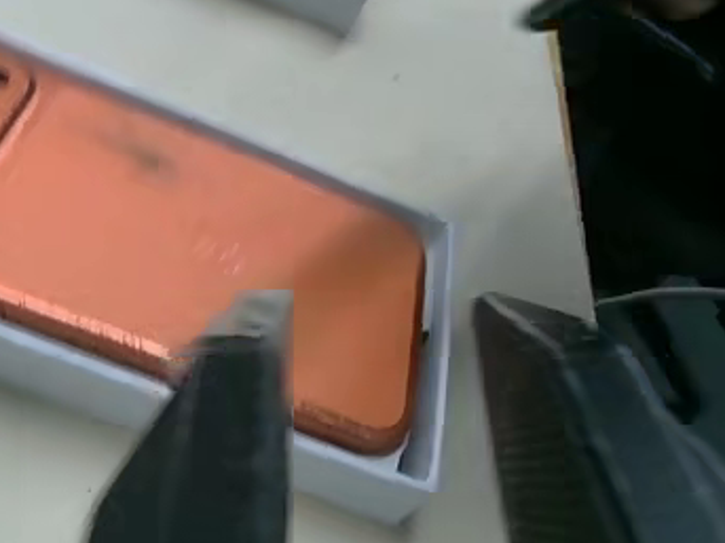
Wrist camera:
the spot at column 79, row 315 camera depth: 17 cm.
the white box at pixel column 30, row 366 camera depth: 16 cm.
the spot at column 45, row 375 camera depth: 17 cm.
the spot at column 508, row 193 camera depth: 29 cm.
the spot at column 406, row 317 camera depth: 22 cm.
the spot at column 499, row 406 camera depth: 9 cm.
